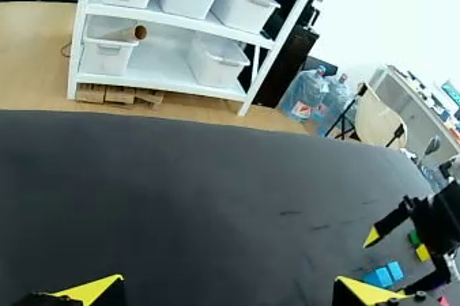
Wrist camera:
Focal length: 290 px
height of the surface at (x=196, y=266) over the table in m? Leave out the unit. 0.000
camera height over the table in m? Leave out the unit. 0.275
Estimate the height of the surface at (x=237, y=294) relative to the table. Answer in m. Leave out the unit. 0.000
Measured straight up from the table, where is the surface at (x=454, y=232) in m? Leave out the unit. 0.168
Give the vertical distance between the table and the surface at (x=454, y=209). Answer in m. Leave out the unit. 0.182
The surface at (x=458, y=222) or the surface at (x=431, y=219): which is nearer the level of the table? surface at (x=431, y=219)
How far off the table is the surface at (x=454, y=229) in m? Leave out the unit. 0.170
